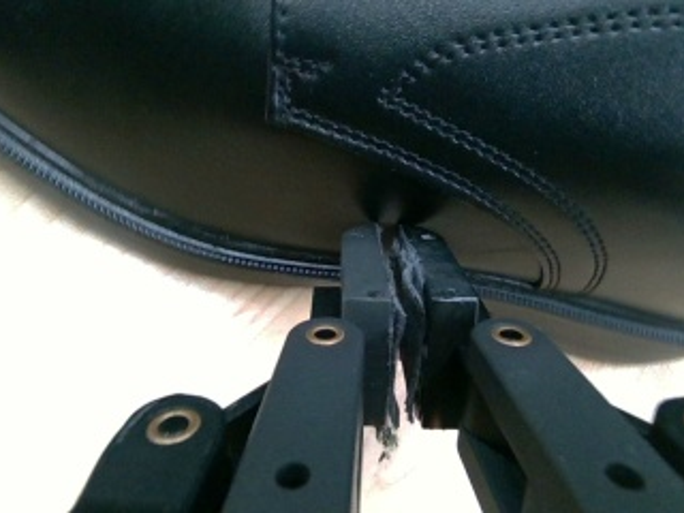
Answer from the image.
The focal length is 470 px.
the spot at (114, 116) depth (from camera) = 4 inches
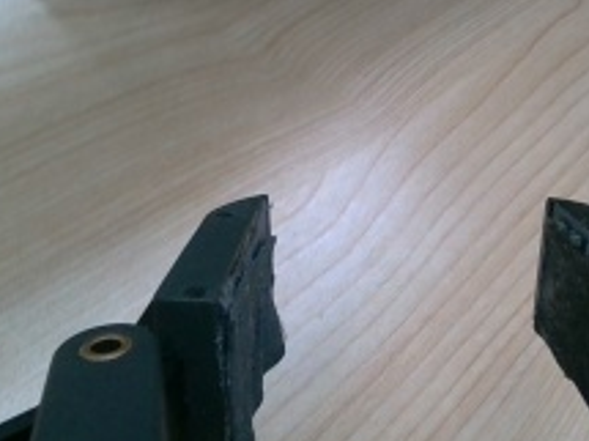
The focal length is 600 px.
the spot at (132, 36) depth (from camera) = 8 inches
